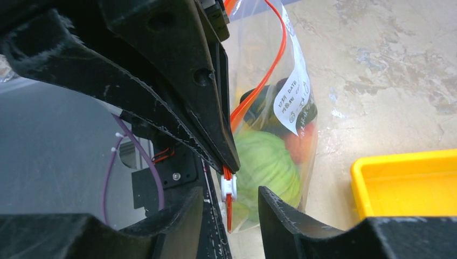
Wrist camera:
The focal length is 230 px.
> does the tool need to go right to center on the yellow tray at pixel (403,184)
yes
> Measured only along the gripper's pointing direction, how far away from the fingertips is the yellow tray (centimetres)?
11.9 cm
